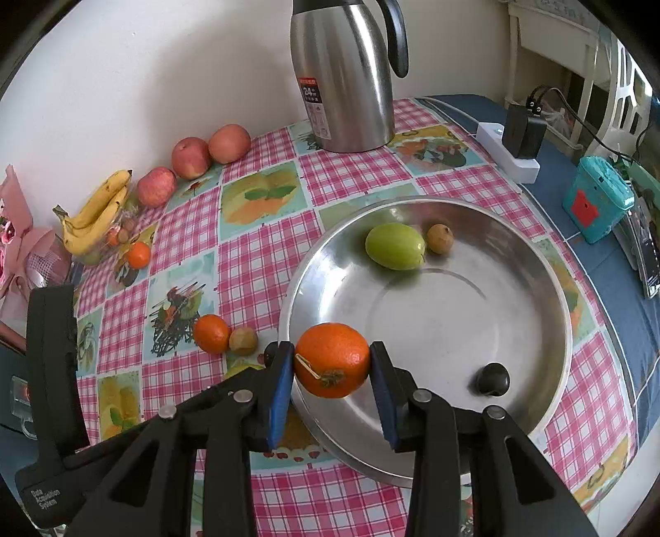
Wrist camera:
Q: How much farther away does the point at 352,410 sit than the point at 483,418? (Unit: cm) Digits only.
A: 10.5
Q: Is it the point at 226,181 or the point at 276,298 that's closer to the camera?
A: point at 276,298
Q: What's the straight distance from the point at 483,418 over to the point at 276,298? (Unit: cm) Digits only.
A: 19.6
